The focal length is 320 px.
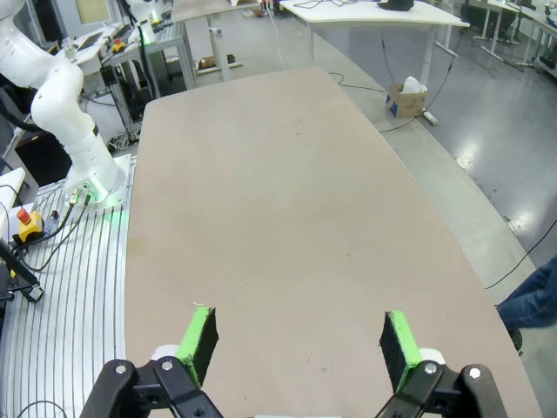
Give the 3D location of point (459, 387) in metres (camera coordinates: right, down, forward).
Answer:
(0.058, 0.054, 0.079)

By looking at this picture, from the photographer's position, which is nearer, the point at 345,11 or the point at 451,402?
the point at 451,402

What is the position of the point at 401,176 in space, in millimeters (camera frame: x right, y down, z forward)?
(261, -94, 628)

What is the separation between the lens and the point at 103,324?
0.61 meters

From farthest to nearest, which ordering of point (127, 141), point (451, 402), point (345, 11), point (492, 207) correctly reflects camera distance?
point (127, 141)
point (492, 207)
point (345, 11)
point (451, 402)

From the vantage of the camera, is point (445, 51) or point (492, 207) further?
point (445, 51)

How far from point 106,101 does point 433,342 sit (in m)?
2.60

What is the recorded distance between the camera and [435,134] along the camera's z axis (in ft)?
7.12

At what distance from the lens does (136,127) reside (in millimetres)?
2304

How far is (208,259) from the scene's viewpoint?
0.53 metres

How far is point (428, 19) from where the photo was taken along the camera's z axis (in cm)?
148.6

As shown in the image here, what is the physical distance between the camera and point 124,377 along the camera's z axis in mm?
77

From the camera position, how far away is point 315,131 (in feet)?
2.43

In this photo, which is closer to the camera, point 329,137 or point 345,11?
point 329,137

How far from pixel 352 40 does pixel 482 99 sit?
1865mm

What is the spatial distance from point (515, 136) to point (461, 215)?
50.84 inches

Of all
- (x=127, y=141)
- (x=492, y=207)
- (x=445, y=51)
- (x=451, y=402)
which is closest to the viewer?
(x=451, y=402)

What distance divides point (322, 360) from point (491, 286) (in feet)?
4.77

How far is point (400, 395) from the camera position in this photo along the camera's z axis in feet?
0.25

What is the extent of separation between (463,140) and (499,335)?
2191 mm

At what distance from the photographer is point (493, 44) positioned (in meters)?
3.34

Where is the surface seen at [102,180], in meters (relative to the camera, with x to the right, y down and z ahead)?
(-0.516, -0.115, 0.805)

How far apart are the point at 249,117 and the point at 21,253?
2.700 ft
